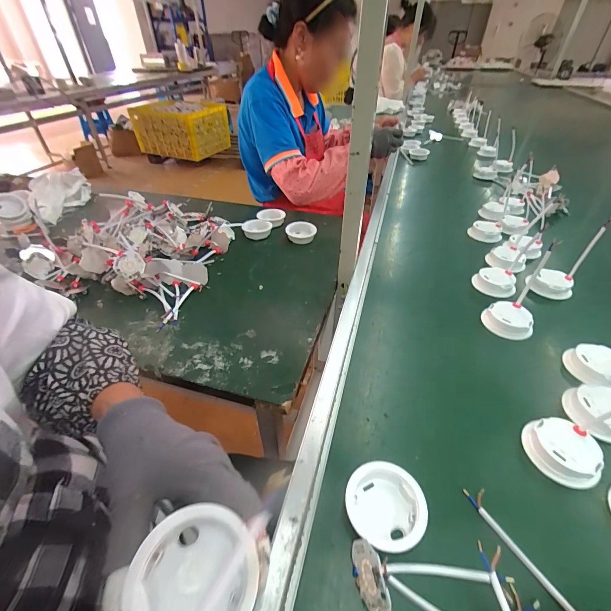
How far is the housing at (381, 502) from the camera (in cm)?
29.8
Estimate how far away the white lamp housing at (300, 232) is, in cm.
76.1
